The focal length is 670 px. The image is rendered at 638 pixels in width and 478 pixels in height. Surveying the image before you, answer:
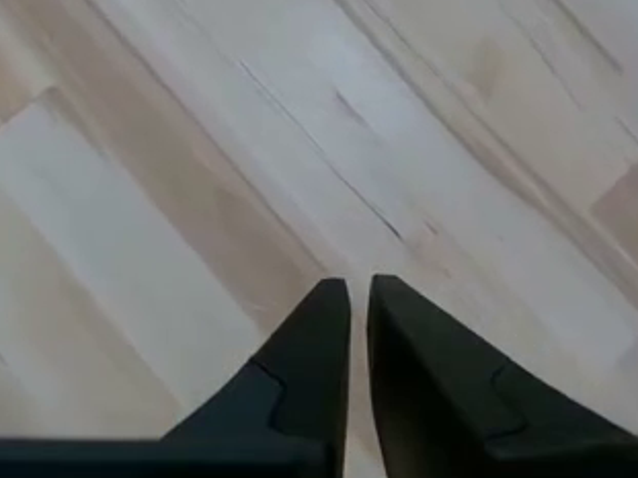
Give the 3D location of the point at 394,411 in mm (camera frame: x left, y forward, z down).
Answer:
(-10, 88, 22)

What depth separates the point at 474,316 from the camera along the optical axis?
10.68 inches

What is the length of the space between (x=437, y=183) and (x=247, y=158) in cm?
7.9

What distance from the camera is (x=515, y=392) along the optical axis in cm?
6.9

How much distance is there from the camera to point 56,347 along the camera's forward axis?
0.269 meters

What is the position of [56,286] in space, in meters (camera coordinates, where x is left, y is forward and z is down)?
(0.108, 0.271, 0.019)

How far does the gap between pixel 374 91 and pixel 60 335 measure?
0.536ft

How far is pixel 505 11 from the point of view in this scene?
0.914ft

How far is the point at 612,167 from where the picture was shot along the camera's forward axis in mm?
275

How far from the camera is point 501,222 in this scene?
27.4 centimetres

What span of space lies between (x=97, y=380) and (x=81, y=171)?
0.282ft

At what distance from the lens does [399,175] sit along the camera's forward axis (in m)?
0.274

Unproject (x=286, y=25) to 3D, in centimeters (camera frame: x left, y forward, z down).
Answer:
(1.4, 27.8, -9.1)

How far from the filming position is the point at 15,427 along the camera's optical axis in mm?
268

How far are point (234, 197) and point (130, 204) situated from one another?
0.044 meters

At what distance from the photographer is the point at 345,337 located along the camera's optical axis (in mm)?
81

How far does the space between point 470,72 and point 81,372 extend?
0.662 ft

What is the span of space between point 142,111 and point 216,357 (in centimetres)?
10.6
